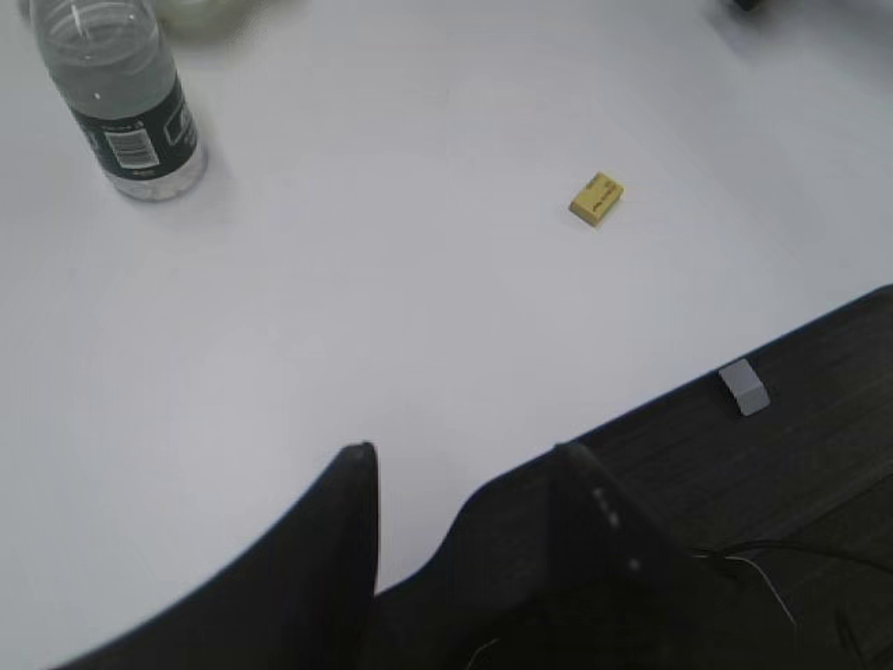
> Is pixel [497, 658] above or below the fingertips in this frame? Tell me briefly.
In the frame, pixel [497, 658] is below the fingertips.
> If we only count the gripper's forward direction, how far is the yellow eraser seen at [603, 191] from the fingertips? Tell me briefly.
34.7 centimeters or so.
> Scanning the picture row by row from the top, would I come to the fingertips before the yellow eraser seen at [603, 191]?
No.
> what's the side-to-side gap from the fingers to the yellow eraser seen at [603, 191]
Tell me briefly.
Approximately 9.7 centimeters right.
